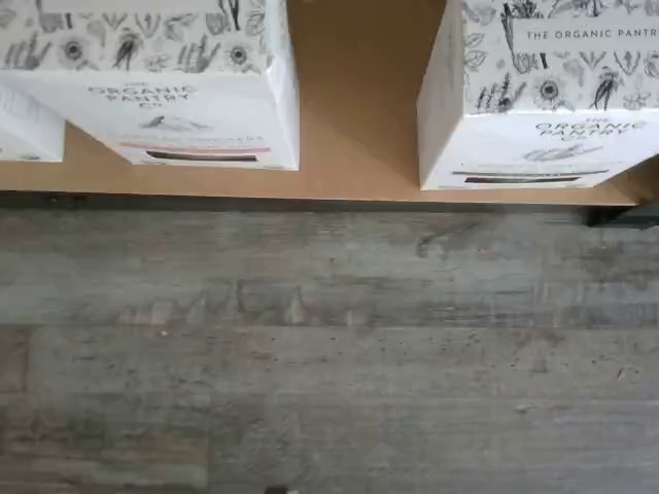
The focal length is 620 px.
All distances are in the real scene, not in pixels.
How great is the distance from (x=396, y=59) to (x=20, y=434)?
41.3cm

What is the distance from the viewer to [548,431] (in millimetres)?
494

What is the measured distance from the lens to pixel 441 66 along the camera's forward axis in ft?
1.043

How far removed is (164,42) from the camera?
266 millimetres

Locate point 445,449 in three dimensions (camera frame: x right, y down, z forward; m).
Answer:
(0.084, 0.151, 0.492)

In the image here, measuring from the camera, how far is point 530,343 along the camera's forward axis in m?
0.501

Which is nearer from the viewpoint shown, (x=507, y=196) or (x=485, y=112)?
(x=485, y=112)

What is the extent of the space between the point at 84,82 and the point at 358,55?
0.227m

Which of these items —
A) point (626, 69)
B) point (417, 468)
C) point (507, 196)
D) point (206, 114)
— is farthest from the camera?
point (417, 468)

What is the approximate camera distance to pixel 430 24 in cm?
45.2

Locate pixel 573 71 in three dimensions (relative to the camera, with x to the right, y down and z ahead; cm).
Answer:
(9.8, -7.8, 26.1)

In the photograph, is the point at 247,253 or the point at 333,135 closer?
the point at 333,135

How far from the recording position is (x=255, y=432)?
1.621 ft

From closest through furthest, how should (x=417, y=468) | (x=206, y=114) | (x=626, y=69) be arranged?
1. (x=626, y=69)
2. (x=206, y=114)
3. (x=417, y=468)

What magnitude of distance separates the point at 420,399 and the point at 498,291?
108 millimetres

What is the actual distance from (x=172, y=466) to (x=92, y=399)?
0.274ft

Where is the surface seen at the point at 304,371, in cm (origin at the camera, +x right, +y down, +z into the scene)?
(-2.7, 9.1, 49.9)

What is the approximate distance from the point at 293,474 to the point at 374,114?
28.4 centimetres

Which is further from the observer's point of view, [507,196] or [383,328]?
[383,328]

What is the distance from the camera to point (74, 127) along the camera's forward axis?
449mm

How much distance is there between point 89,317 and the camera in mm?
506

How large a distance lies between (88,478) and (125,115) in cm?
31.2

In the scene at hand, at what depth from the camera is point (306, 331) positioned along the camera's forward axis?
1.652ft
